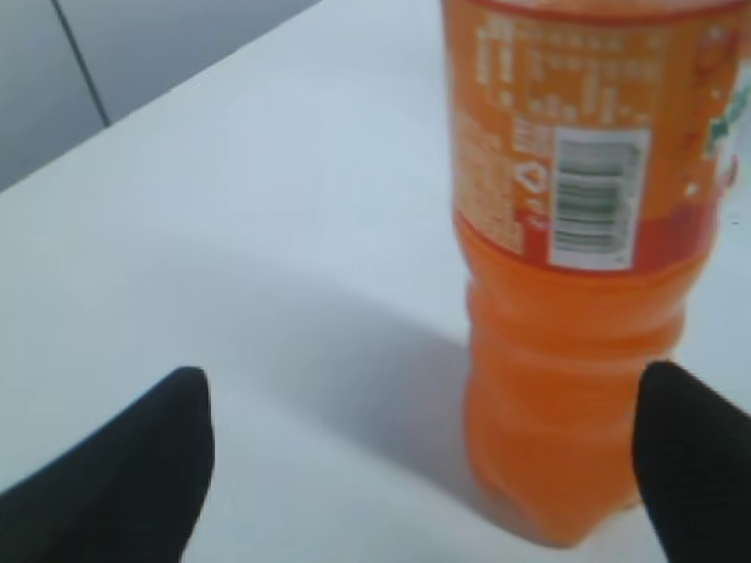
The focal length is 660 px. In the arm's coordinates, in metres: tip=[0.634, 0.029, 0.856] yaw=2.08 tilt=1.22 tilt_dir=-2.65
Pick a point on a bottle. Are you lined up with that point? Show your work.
Bottle: at (570, 375)
Where the gripper would land, going straight down: below the image
Error right in the image ~ 0.038 m
Error up in the image ~ 0.031 m
Image right, in the arm's axes = (cos(yaw), sin(yaw)) = (cos(2.08), sin(2.08)) = (-0.487, 0.873)
Image up, in the arm's axes = (-sin(yaw), cos(yaw)) = (-0.873, -0.487)
Move = error right * image right + error up * image up = 0.038 * (-0.487, 0.873) + 0.031 * (-0.873, -0.487) = (-0.046, 0.018) m
Target = tip + move = (0.634, 0.029) + (-0.046, 0.018) = (0.588, 0.047) m
Distance to move = sqrt((-0.046)**2 + 0.018**2) = 0.049 m
Lined up (within 0.02 m)? 0.049 >= 0.02, so no
